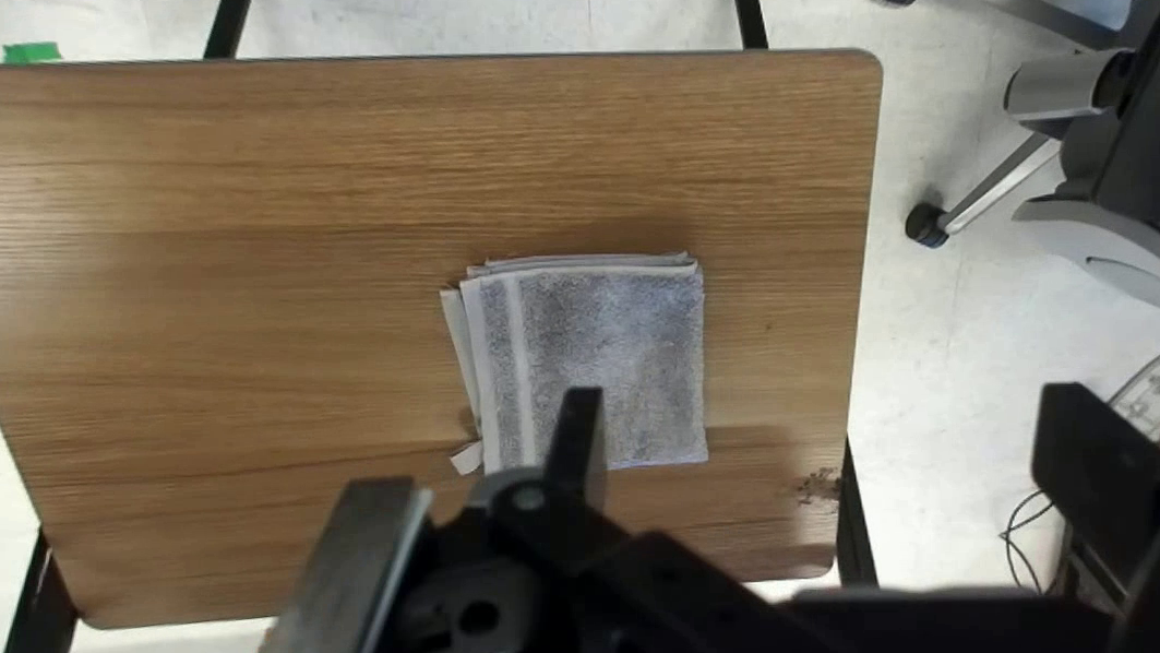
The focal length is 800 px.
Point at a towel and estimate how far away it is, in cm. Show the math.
Location: (635, 346)
Endpoints: (461, 365), (703, 359)
Span in pixels = sqrt((703 - 461)**2 + (365 - 359)**2) = 242 px
True span ~ 17.7 cm
Distance = focal length * true span / span in pixels = 800 * 17.7 / 242 = 58.5 cm
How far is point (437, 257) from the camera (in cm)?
55.0
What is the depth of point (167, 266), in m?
0.539
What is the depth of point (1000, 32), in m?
1.174
